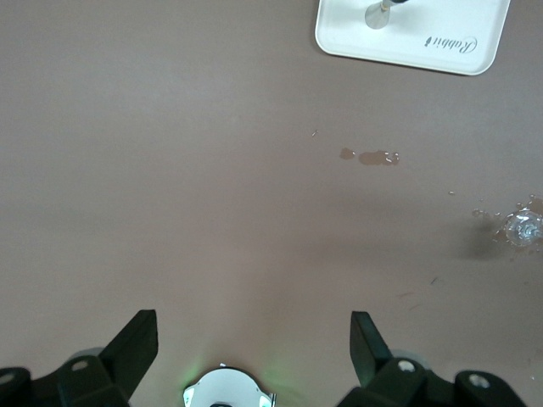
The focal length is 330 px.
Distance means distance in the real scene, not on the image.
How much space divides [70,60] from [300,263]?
0.556 m

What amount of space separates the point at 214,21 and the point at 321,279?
50.9 cm

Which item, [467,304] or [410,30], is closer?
[410,30]

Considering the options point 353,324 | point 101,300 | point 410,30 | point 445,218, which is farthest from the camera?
point 101,300

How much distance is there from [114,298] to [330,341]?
455 mm

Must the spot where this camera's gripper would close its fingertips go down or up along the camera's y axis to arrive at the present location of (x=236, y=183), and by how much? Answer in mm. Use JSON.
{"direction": "up", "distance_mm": 106}

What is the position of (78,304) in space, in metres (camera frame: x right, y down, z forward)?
(-0.405, 0.202, 0.674)

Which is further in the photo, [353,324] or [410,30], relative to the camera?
[410,30]

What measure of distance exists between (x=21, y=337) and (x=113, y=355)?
0.783m

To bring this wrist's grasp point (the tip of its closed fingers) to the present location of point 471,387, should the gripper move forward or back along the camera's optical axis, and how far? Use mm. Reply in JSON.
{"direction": "back", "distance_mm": 71}

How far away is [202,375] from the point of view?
27.77 inches

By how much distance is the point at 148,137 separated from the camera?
59.9 centimetres

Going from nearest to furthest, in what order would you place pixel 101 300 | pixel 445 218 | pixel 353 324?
pixel 353 324, pixel 445 218, pixel 101 300

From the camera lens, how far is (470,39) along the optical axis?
21.79 inches

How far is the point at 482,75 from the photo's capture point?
0.566 meters

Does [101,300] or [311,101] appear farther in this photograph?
[101,300]

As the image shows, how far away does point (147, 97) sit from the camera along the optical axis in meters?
0.584

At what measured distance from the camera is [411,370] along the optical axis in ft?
0.333

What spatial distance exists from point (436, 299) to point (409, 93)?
15.94 inches

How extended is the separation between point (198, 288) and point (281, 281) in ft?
0.547

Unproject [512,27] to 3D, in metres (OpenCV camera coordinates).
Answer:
(0.401, -0.302, 0.549)

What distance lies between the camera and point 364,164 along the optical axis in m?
0.603

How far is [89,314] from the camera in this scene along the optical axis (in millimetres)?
678

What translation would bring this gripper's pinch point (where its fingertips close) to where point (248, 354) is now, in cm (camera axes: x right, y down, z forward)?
(-4.5, 24.8, 52.8)

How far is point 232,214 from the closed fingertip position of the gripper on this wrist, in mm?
471

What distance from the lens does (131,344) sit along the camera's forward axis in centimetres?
12.5

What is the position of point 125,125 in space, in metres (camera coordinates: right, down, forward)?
(-0.270, -0.148, 0.596)
